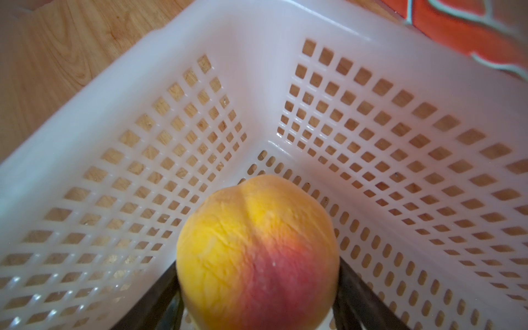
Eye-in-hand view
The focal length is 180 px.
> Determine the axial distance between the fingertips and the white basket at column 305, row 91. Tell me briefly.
The white basket at column 305, row 91 is 6.2cm ahead.
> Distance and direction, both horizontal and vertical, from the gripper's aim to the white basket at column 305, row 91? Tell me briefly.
The offset is 2.9cm to the right and 7.3cm up.
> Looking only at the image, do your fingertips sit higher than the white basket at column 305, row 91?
No.
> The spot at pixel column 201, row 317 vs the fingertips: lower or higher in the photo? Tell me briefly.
The spot at pixel column 201, row 317 is lower in the photo.
